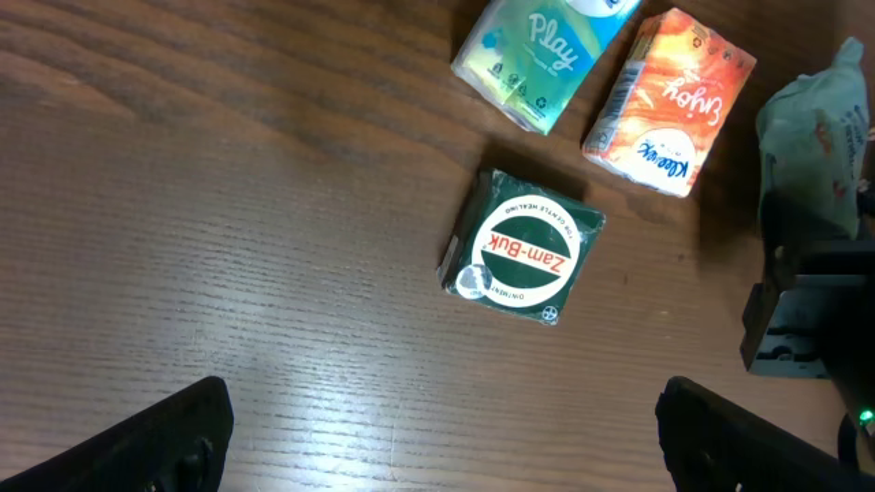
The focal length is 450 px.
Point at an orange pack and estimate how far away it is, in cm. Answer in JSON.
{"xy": [685, 73], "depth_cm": 20.1}
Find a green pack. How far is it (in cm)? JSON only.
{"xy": [527, 231], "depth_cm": 20.6}
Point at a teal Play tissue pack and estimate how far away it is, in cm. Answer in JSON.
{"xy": [539, 40], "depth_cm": 18.1}
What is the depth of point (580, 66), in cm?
18.8
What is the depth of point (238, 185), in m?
0.198
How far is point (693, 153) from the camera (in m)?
0.210
